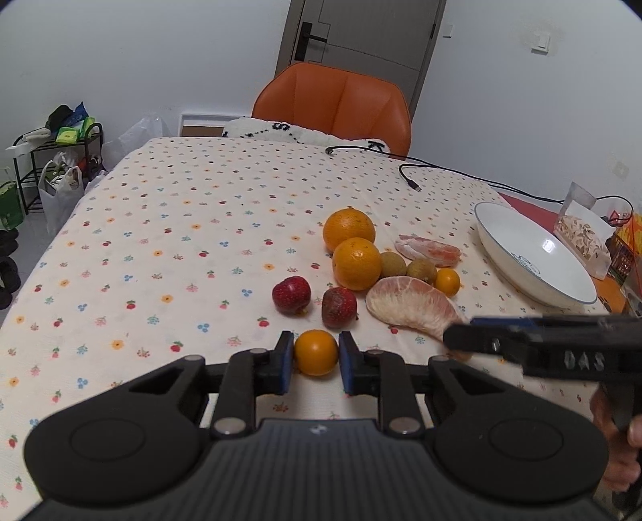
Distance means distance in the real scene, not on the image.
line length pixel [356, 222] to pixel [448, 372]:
17 centimetres.
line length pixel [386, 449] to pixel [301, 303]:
14 centimetres.
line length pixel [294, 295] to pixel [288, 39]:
165 centimetres.
